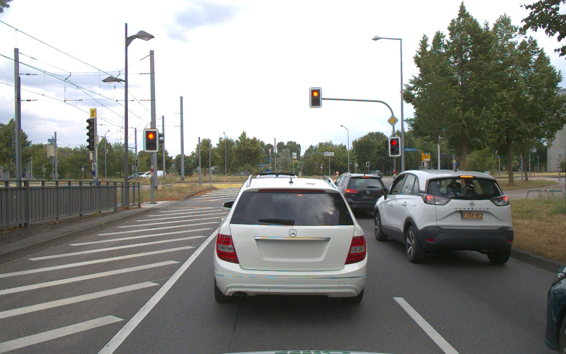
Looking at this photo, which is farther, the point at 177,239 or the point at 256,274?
the point at 177,239

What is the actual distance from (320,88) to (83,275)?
1909 centimetres

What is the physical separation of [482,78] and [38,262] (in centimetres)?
3035

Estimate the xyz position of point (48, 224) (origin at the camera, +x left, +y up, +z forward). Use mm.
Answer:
(5457, -1090, 10880)

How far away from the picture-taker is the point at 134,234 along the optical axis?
11429 mm

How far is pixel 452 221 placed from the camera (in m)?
7.88

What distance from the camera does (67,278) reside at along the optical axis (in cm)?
680

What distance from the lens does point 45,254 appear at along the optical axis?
8.70 meters

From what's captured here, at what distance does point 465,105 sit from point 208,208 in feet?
67.7

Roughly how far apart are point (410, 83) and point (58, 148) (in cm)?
2587

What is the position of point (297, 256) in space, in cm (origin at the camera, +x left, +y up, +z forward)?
(-10, -79, 477)

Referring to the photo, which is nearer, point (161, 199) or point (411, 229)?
point (411, 229)

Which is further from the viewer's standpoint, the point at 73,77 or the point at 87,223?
the point at 73,77

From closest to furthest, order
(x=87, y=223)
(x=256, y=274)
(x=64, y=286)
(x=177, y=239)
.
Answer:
(x=256, y=274)
(x=64, y=286)
(x=177, y=239)
(x=87, y=223)

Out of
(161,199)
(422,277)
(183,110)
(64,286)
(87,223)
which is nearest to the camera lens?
(64,286)

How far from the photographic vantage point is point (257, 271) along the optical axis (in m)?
4.77

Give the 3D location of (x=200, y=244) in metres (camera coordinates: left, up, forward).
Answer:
(1.80, -1.39, 9.91)

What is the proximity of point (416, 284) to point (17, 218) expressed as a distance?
787 centimetres

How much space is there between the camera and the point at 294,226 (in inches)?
190

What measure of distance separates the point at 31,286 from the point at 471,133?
29.8 metres

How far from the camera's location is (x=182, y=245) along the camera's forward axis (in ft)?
32.5

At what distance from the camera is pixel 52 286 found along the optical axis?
628 cm

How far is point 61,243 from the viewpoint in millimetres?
9880
